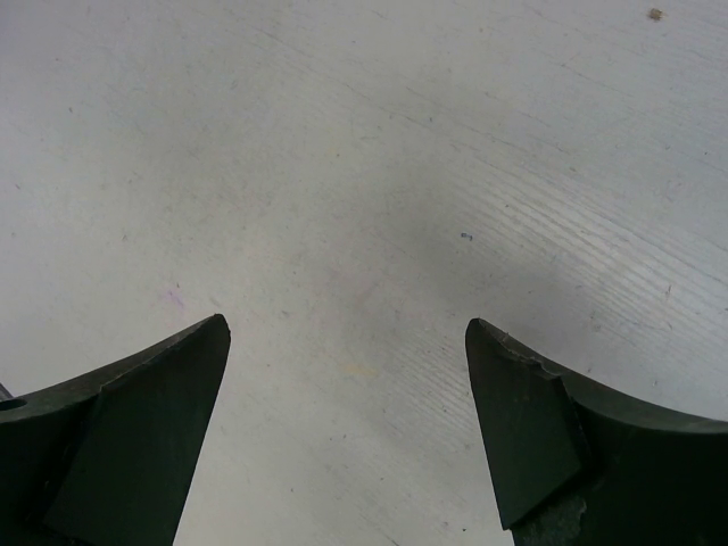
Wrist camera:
Tell me the distance from the viewpoint to the surface at (585,230). In cm, please. Roughly is fine. Answer: Approximately 23 cm
From where the camera is, is the surface at (328,134) the more distant one compared to the surface at (514,163)? Answer: Yes
How much more remote from the camera is the surface at (344,482) than the surface at (658,316)? In cm, please. Roughly is fine. Answer: Approximately 7 cm
What distance is the surface at (430,375) from the camera at? In cm, please. Roughly is fine. Answer: Approximately 26 cm
From the surface at (667,399), how far is the surface at (344,482)? In cm, please. Roughly is fine. Answer: Approximately 19 cm
how far away is the surface at (658,316) from the surface at (585,230)
In cm, please. Roughly is fine. Answer: Approximately 6 cm
Find the distance between the surface at (667,399) and the camera. In cm, please. Roughly is fine. Answer: Approximately 22 cm
